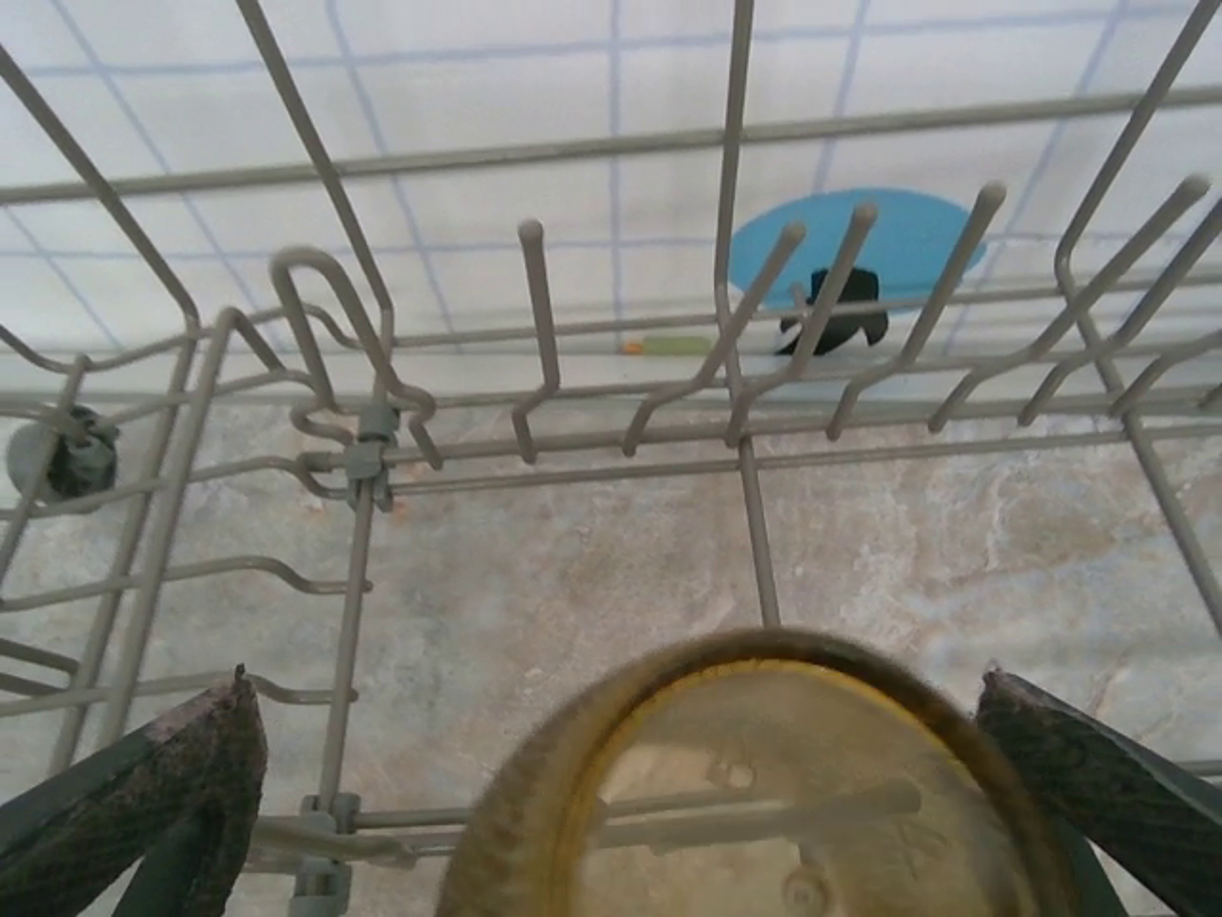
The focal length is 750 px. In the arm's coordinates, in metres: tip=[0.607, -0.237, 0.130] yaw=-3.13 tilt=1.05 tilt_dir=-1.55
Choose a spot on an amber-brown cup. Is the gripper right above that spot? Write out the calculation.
Amber-brown cup: at (764, 784)
Where the gripper would land: (619, 719)
Gap right in the picture ≈ 0.017 m
Gap up in the picture ≈ -0.008 m
Picture right, in the arm's axes = (cos(yaw), sin(yaw)) = (cos(-3.13), sin(-3.13)) = (-1.000, -0.012)
Picture up, in the arm's axes = (-sin(yaw), cos(yaw)) = (0.012, -1.000)
Move = gap right × picture right + gap up × picture up = 0.017 × (-1.000, -0.012) + (-0.008) × (0.012, -1.000) = (-0.017, 0.008) m
Goal = tip + move = (0.607, -0.237) + (-0.017, 0.008) = (0.590, -0.229) m
Distance to move = √((-0.017)² + 0.008²) = 0.019 m
Lined up (within 0.02 m)? 0.019 < 0.02, so yes
